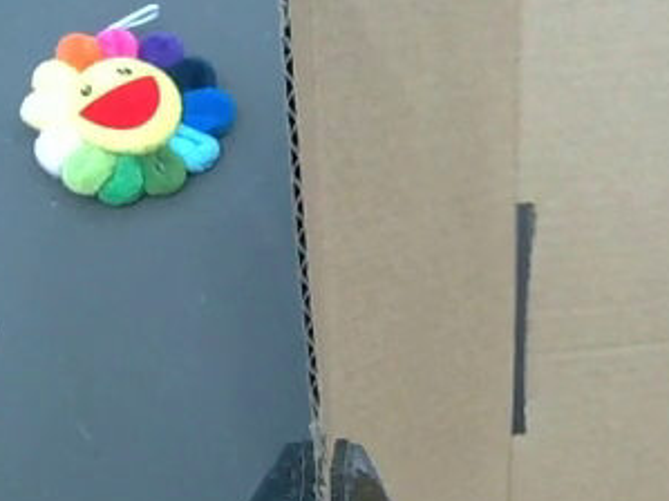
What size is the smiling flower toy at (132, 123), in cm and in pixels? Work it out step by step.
True size ≈ 6.8 cm
Edges: (59, 45), (184, 180)
Size in the image = √((184 - 59)² + (180 - 45)²) = 184 px
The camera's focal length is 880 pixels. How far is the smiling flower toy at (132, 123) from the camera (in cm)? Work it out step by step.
Depth = focal length · true size / size in the image = 880 · 6.8 / 184 = 32.5 cm
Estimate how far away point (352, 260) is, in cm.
16.7
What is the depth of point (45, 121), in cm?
30.2
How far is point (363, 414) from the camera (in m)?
0.18
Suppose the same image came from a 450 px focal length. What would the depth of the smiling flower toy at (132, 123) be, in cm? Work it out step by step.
Depth = focal length · true size / size in the image = 450 · 6.8 / 184 = 16.6 cm
